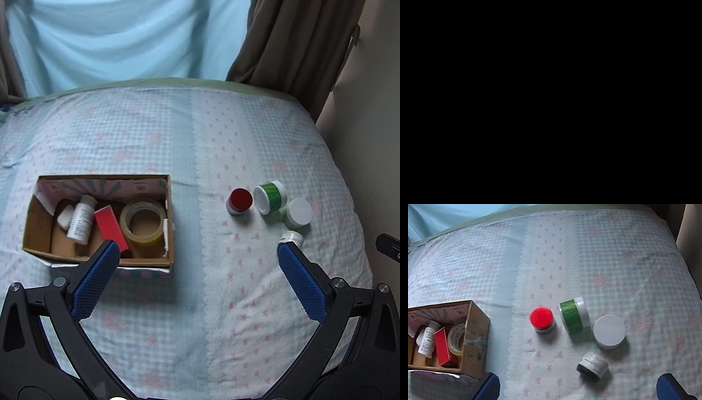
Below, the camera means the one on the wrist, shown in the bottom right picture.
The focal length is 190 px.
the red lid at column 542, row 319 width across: 5 cm.
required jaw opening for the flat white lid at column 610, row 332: 7 cm.
